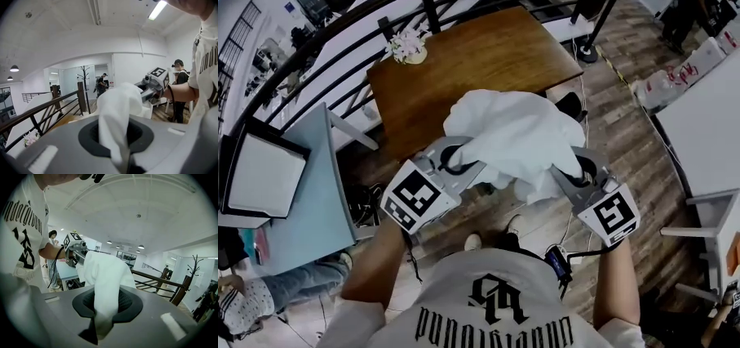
Query: Which has the larger depth value, point [71, 73] or point [124, 54]?
Result: point [71, 73]
Query: Let me know the depth of point [67, 48]. Report lengths in m. Number only.
Result: 1.73
Query: Range to point [93, 63] in m? Number only.
Result: 3.58
Query: How far from the camera would you say point [93, 97] is in m? Number only.
Result: 4.16
Query: Compute the depth of point [63, 107] in camera coordinates. Report lengths in m. Number only.
Result: 1.10
Query: is point [83, 112] further away than 0.9 meters from cam
Write 1 for yes and 0 for no.
Result: 1
